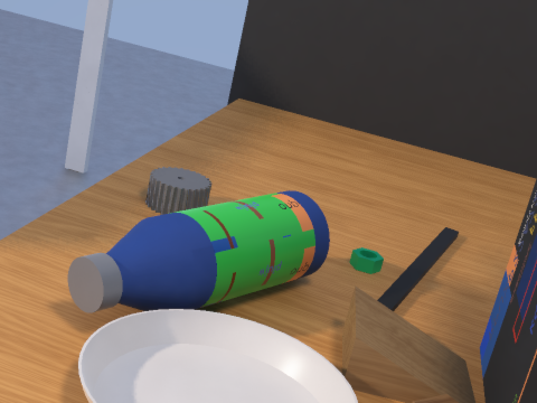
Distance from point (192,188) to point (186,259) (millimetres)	172
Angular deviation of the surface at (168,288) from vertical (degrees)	1
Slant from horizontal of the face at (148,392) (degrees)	0
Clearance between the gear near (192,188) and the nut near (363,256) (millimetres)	112
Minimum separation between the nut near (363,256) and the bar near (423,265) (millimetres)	15
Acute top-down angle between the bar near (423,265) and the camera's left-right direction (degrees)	66
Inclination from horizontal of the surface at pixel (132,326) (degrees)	65
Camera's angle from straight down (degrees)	70
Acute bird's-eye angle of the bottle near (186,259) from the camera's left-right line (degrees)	49
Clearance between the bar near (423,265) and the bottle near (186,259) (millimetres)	40
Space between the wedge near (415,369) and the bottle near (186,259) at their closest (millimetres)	41
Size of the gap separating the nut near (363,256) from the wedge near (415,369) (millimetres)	96
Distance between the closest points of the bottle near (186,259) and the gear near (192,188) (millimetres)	63
